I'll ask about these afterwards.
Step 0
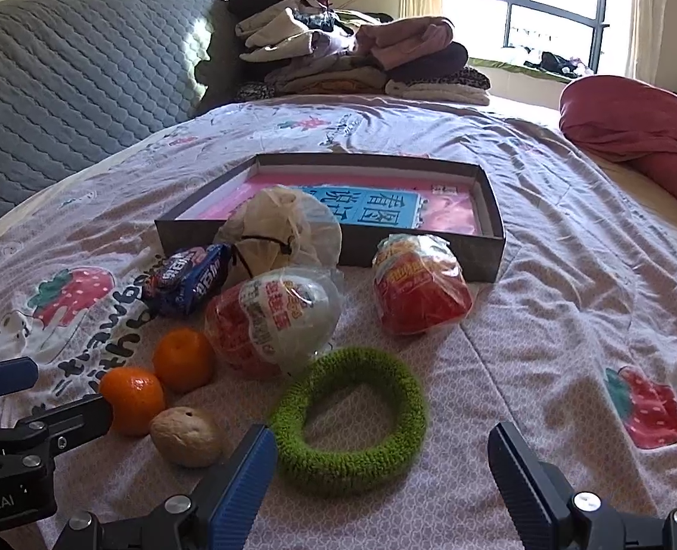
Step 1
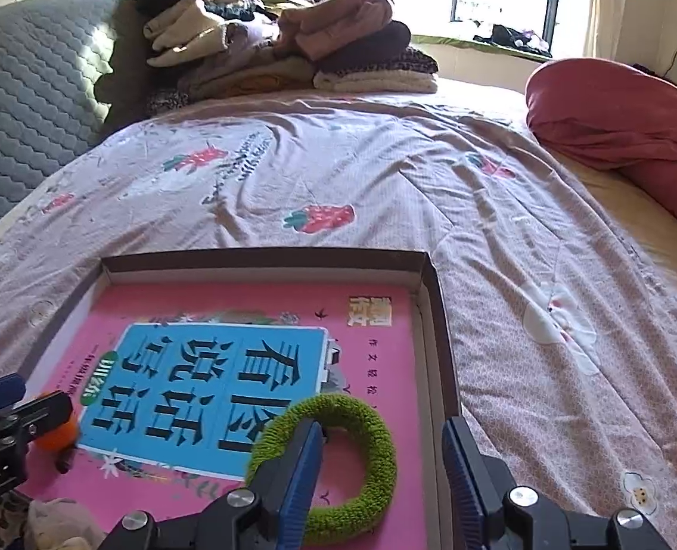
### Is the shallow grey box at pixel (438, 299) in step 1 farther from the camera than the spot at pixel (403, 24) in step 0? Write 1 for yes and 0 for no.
0

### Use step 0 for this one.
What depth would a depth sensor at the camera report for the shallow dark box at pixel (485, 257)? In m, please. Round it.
around 0.25 metres

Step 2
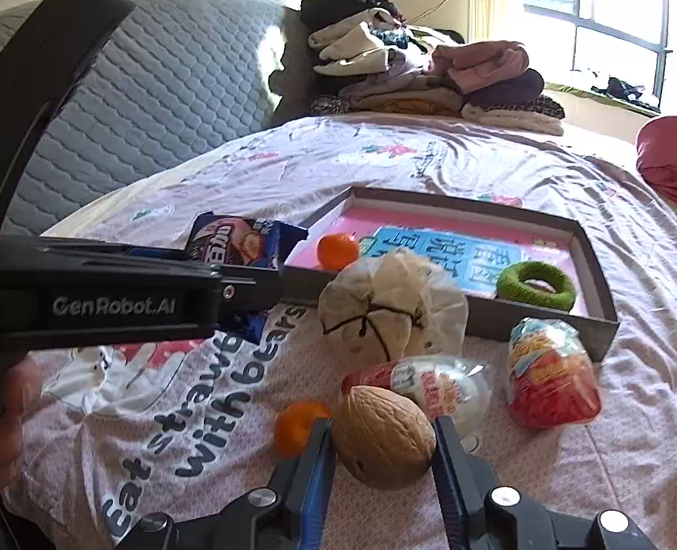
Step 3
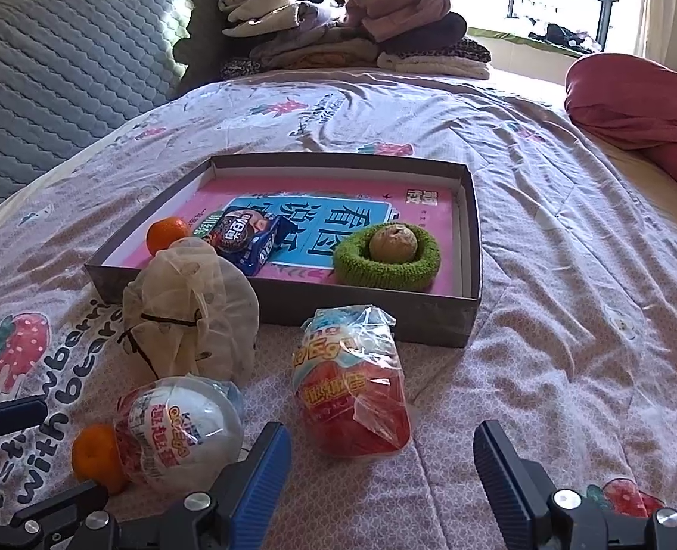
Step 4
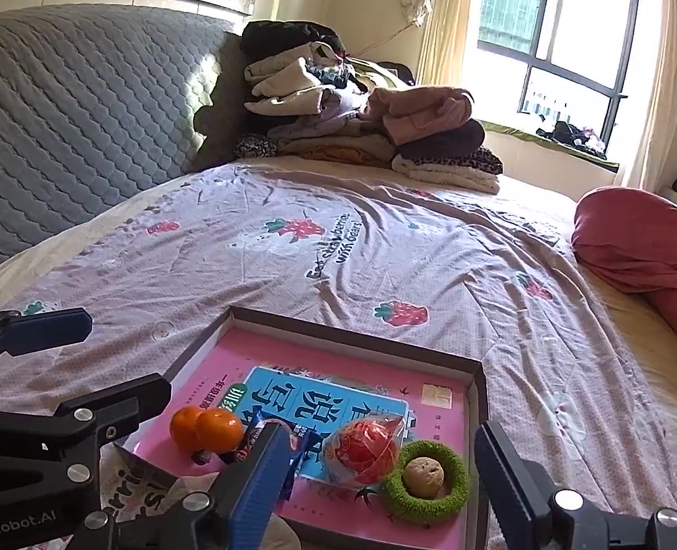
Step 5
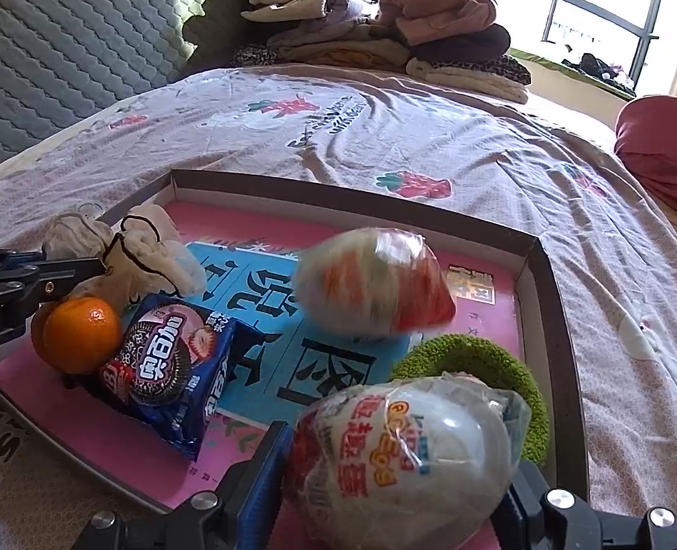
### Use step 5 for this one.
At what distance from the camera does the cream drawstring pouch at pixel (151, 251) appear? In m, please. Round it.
around 0.16 metres

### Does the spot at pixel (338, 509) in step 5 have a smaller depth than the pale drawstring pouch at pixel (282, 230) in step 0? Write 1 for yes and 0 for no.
1

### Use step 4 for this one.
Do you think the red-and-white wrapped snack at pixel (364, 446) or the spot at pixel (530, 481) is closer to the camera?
the spot at pixel (530, 481)

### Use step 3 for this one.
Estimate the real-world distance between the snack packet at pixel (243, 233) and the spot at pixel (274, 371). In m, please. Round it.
around 0.12 metres

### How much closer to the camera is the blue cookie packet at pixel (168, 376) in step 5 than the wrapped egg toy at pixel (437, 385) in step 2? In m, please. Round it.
0.03 metres

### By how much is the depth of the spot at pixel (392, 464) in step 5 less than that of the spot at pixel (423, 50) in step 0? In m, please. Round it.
1.05 metres

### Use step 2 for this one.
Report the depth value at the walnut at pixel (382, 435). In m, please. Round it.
around 0.09 metres

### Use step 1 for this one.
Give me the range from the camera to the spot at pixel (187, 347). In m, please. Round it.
around 0.24 metres

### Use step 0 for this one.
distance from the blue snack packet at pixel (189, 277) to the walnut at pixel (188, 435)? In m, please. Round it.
around 0.11 metres

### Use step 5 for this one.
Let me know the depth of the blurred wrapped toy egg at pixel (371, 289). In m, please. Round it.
around 0.13 metres

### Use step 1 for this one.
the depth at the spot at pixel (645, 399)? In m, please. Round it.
around 0.17 metres

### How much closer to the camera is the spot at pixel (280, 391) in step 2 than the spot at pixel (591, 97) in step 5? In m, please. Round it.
1.76 metres

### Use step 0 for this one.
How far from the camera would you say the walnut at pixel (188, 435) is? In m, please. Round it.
around 0.14 metres

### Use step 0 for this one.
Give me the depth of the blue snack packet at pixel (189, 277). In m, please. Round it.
around 0.22 metres

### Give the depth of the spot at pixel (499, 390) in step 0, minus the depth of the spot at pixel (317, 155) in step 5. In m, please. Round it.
-0.20 metres

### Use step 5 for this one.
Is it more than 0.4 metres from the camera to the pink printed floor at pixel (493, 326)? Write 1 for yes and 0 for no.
0

